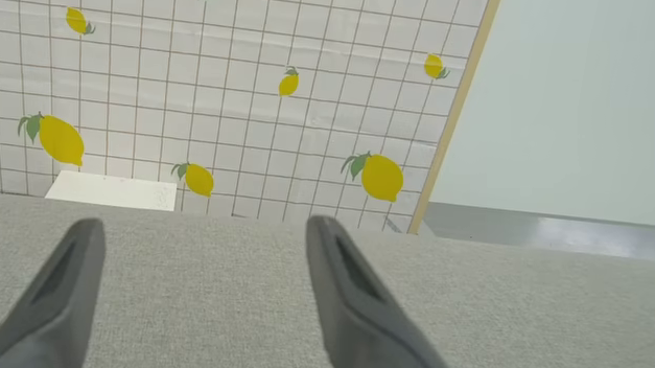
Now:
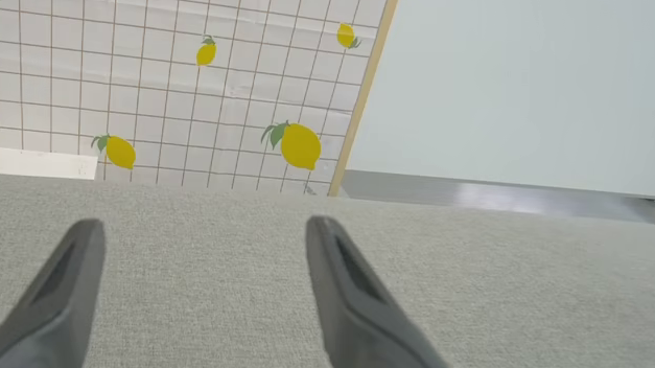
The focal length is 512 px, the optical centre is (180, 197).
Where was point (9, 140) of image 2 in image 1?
[94, 166]
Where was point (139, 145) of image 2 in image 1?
[218, 173]
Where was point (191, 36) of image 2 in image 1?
[275, 67]
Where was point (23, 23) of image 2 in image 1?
[113, 55]
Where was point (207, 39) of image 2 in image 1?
[290, 70]
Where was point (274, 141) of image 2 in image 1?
[354, 172]
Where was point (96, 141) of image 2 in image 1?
[176, 169]
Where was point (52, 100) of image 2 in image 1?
[136, 129]
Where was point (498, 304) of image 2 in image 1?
[630, 362]
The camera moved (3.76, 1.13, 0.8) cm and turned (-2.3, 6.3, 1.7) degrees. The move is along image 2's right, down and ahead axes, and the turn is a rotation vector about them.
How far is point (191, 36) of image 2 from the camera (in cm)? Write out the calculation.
Match in image 1: (275, 67)
Lens distortion: small
With the camera's turn undone = (275, 67) rotated by (2.3, -6.3, -1.7) degrees = (214, 45)
Parallax in x = 214 - 191 = 23 px
Pixels from centre = 214 - 180 = 34 px
Depth = (focal length · move right - pixels from centre · move ahead) / parallax = (512 · 3.76 - 34 · 0.8) / 23 = (1925.12 - 27.2) / 23 = 1897.92 / 23 = 82.5 cm
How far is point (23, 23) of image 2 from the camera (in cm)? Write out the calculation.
Match in image 1: (113, 55)
Lens distortion: small
With the camera's turn undone = (113, 55) rotated by (2.3, -6.3, -1.7) degrees = (49, 32)
Parallax in x = 49 - 23 = 26 px
Pixels from centre = 49 - 180 = -131 px
Depth = (focal length · move right - pixels from centre · move ahead) / parallax = (512 · 3.76 - (-131) · 0.8) / 26 = (1925.12 - (-104.8)) / 26 = 2029.92 / 26 = 78.1 cm
